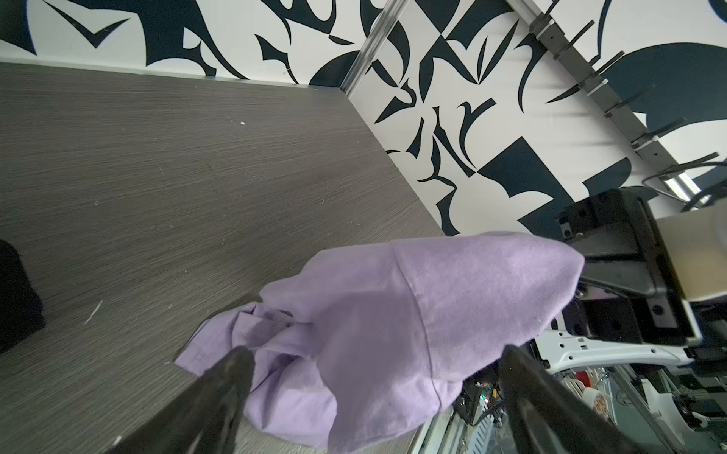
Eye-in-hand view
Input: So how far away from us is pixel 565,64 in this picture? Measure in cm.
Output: ~52.5 centimetres
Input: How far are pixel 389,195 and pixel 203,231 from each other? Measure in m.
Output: ~0.433 metres
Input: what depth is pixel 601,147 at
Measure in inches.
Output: ~21.9 inches
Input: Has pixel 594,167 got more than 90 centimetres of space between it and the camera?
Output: nope
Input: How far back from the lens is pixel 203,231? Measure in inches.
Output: ~14.1 inches
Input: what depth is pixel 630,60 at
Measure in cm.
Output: ~49.4 centimetres
